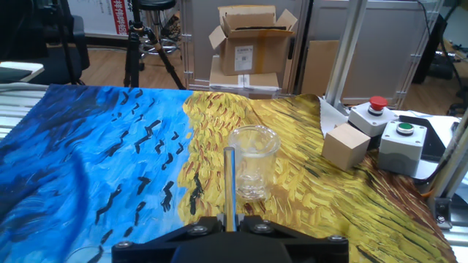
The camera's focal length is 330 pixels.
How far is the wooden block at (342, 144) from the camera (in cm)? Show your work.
Actual span ≈ 8.9 cm
Edges: (326, 135), (364, 158)
Apparent span = √((364 − 326)² + (158 − 135)²) = 44 px
Distance = focal length × actual span ÷ apparent span = 330 × 8.9 ÷ 44 = 66.8 cm
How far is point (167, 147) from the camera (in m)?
0.67
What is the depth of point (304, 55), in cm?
199.8
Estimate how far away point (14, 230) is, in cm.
49.6
